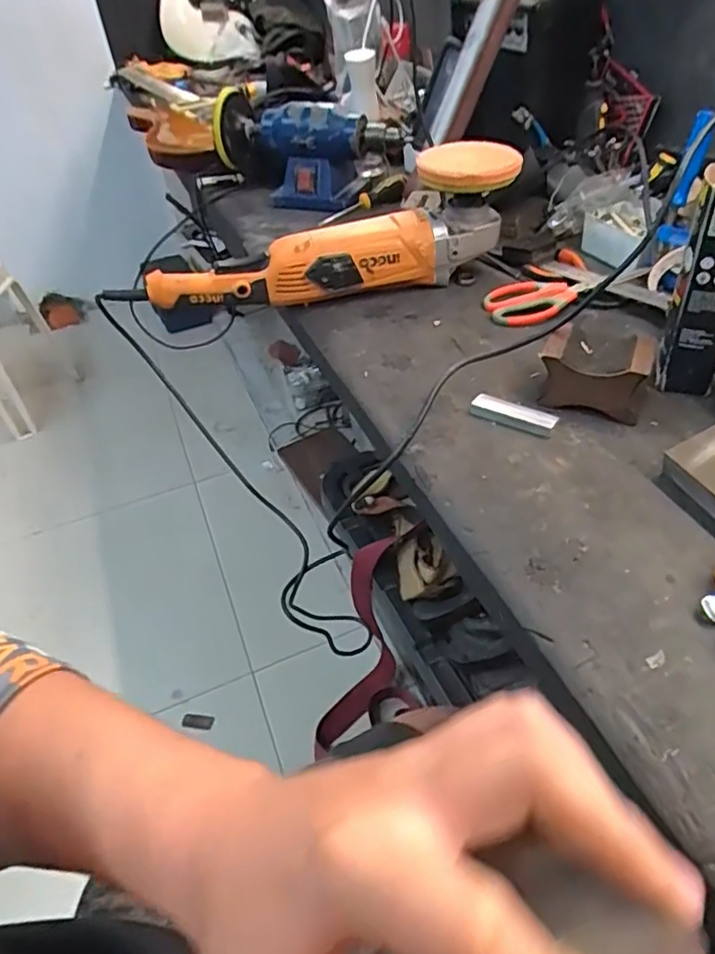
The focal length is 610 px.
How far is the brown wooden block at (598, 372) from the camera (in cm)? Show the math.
Edges: (539, 354), (650, 378)
Actual size across the view ~ 10.7 cm
Size in the image = sqrt((650 - 539)**2 + (378 - 354)**2) = 114 px
Depth = focal length * actual size / size in the image = 610 * 10.7 / 114 = 57.3 cm
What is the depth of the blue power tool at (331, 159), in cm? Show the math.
Edges: (253, 139), (407, 139)
Actual size across the view ~ 25.4 cm
Size in the image = 407 - 253 = 154 px
Depth = focal length * actual size / size in the image = 610 * 25.4 / 154 = 100.6 cm
